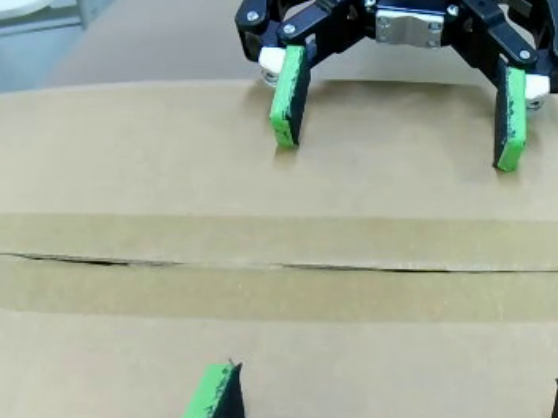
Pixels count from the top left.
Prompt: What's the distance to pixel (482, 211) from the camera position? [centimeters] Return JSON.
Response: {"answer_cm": 20.4}

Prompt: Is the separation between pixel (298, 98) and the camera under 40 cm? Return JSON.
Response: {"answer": true}

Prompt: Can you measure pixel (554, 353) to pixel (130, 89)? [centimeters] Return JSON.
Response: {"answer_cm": 23.7}

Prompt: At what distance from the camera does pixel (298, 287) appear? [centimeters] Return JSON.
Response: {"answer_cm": 18.5}

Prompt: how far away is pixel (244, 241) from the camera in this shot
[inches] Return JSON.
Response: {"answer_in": 8.0}

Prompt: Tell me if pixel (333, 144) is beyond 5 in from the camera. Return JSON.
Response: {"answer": true}

